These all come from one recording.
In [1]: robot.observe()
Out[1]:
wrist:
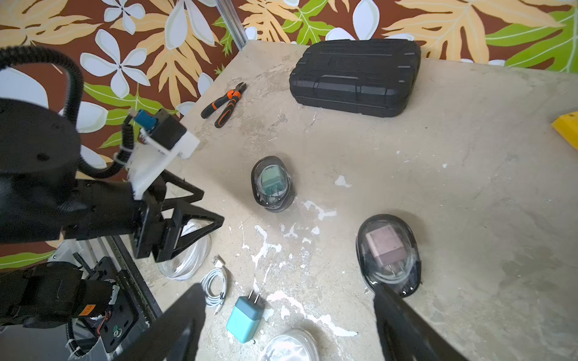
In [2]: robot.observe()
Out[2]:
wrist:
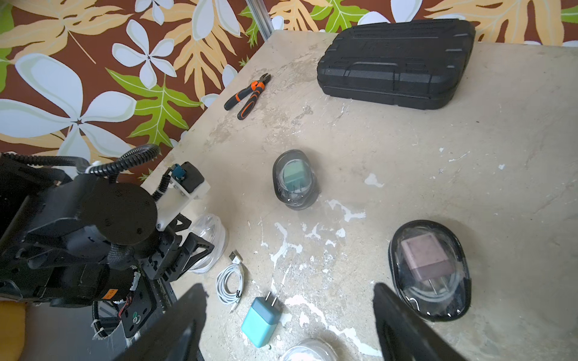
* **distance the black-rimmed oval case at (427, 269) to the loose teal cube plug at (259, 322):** 0.229 m
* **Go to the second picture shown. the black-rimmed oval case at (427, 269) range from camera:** 0.237 m
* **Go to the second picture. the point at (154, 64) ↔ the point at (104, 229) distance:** 0.561 m
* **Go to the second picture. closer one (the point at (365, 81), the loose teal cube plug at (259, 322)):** the loose teal cube plug at (259, 322)
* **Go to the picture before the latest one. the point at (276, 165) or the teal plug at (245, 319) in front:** the teal plug at (245, 319)
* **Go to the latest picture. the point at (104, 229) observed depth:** 0.172 m
